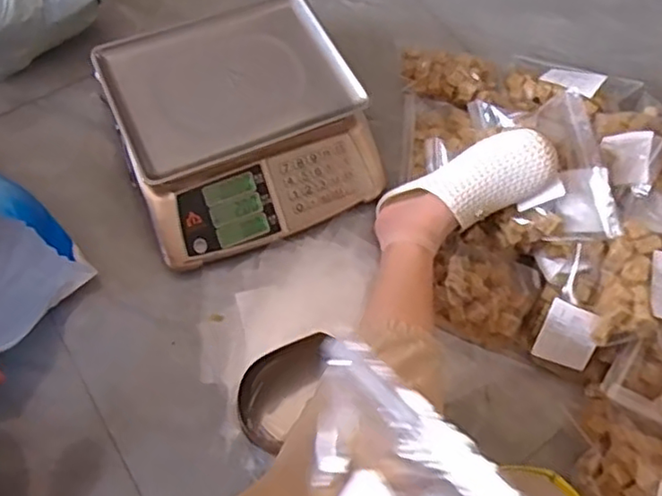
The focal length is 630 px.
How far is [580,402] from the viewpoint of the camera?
2.756 feet

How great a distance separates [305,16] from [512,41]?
16.31 inches

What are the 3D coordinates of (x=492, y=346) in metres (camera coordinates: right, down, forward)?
(0.194, 0.120, 0.853)

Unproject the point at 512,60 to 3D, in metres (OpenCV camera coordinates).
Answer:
(0.286, -0.307, 1.053)

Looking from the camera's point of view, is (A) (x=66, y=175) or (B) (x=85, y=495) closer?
(B) (x=85, y=495)

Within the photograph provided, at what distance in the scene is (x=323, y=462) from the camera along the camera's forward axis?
1.385ft

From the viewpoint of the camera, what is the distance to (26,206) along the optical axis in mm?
685

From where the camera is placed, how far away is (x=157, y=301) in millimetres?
812

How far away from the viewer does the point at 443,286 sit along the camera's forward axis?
2.743 feet

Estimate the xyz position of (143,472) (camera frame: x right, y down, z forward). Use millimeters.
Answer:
(-226, 266, 750)

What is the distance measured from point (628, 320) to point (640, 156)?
0.208 metres

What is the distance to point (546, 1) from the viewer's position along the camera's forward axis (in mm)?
1146

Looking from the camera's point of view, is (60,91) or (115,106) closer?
(115,106)

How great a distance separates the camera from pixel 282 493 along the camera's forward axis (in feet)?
1.764

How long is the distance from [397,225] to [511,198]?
5.59 inches

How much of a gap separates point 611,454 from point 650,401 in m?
0.092

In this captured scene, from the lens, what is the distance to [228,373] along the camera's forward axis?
2.608 feet

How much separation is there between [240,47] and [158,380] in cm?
45.0

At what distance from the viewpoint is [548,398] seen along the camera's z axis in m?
0.857

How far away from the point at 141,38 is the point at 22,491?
595 millimetres
